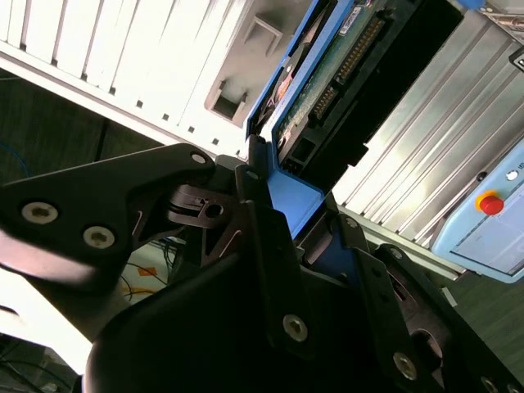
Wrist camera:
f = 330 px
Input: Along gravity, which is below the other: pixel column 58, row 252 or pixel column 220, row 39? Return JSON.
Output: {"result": "pixel column 220, row 39"}
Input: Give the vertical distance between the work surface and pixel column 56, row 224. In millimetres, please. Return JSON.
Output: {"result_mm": 409}
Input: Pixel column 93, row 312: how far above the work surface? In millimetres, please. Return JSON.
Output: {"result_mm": 418}
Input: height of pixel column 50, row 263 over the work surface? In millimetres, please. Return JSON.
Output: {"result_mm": 415}
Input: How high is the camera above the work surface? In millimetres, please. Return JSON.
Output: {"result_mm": 462}
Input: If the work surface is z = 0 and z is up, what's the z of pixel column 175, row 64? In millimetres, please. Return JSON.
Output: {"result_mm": 0}
